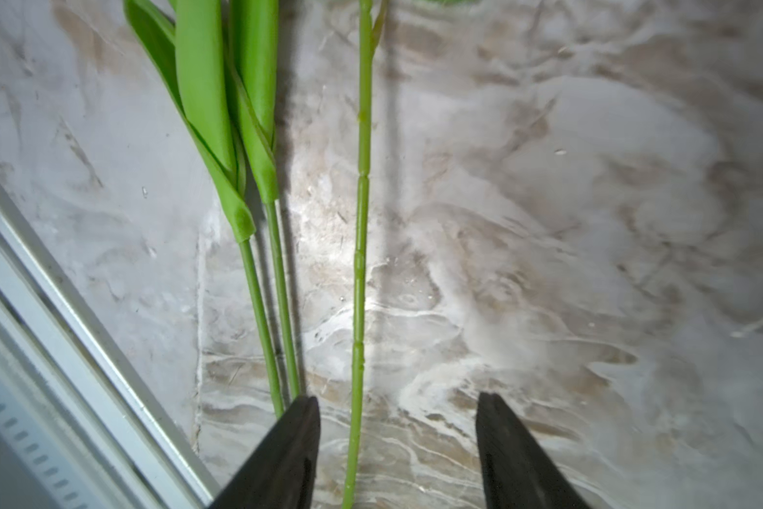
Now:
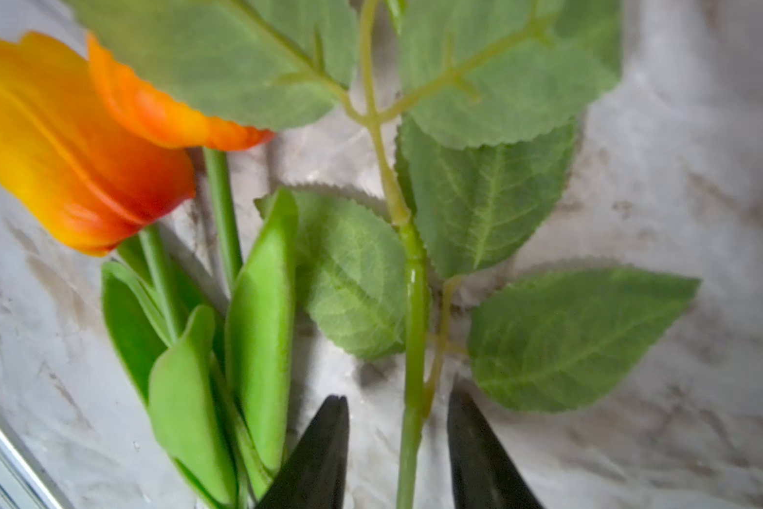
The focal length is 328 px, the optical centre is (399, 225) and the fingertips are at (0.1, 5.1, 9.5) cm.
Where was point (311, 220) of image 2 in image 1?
out of view
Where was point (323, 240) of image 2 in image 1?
out of view
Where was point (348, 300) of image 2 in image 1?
out of view
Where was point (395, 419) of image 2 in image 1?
[357, 81]
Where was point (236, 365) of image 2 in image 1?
[237, 32]
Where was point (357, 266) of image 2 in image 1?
out of view
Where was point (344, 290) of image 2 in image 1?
out of view
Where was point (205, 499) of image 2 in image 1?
[209, 164]
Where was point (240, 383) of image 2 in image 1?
[240, 51]
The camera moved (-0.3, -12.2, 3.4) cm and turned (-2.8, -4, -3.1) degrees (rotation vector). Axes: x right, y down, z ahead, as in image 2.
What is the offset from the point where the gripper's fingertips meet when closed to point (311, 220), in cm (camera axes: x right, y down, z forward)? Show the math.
Match in image 1: out of view, so can't triangulate
Estimated depth ≈ 8.4 cm
Right of the camera = (x − centre x) × depth ÷ focal length = (311 − 399) × 8.4 ÷ 328 = -2.3 cm
Down from the camera = (y − centre y) × depth ÷ focal length = (220 − 225) × 8.4 ÷ 328 = -0.1 cm
Offset = (right, down, depth) − fingertips = (-2.3, -0.1, 8.4) − (0.1, 5.1, 9.5) = (-2.4, -5.2, -1.1) cm
Would the fingertips close on that exact spot? no
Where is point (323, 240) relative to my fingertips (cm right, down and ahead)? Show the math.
Match in image 1: out of view, so can't triangulate
Estimated depth ≈ 8.4 cm
Right of the camera = (x − centre x) × depth ÷ focal length = (323 − 399) × 8.4 ÷ 328 = -1.9 cm
Down from the camera = (y − centre y) × depth ÷ focal length = (240 − 225) × 8.4 ÷ 328 = 0.4 cm
Offset = (right, down, depth) − fingertips = (-1.9, 0.4, 8.4) − (0.1, 5.1, 9.5) = (-2.0, -4.7, -1.1) cm
Would the fingertips close on that exact spot? no
